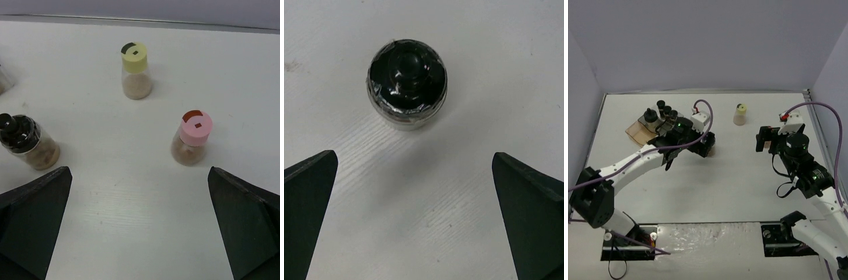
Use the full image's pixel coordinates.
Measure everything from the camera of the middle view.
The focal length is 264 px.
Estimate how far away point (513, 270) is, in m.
0.285
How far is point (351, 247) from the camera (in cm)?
27.6
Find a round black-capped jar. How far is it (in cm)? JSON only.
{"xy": [407, 81], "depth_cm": 17.0}
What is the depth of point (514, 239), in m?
0.116
